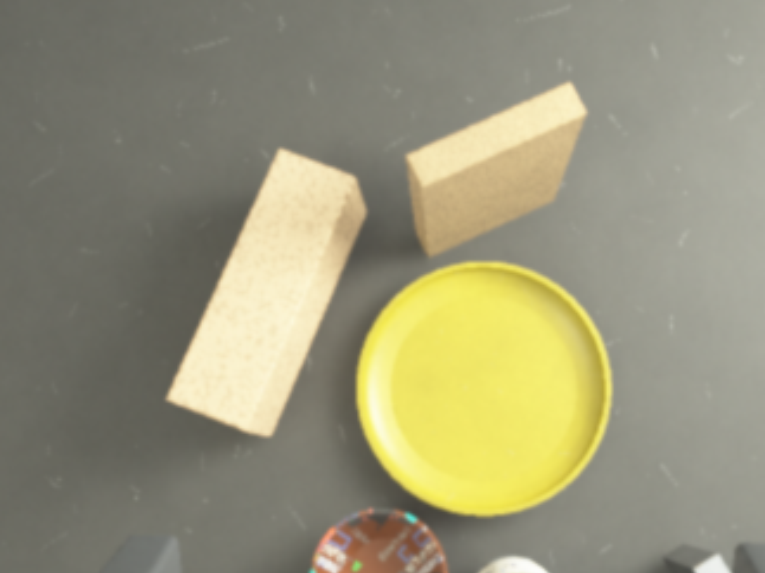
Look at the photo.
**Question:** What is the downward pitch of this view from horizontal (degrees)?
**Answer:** 77

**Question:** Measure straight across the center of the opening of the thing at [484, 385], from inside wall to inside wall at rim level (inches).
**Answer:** 6

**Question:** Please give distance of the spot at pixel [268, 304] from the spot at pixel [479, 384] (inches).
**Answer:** 6

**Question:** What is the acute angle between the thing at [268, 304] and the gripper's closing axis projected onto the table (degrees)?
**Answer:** 69

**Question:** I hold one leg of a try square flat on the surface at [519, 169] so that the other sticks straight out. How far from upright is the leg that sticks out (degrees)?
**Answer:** 90

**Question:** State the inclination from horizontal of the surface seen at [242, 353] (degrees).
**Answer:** 0

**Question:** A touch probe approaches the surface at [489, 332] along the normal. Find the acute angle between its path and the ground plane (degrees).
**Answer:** 90

